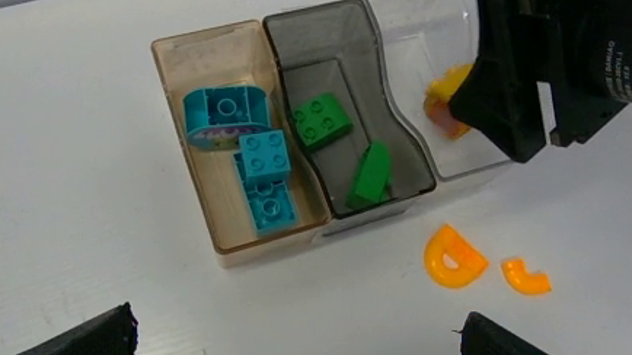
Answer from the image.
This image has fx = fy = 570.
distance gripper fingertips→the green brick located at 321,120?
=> 32.1 cm
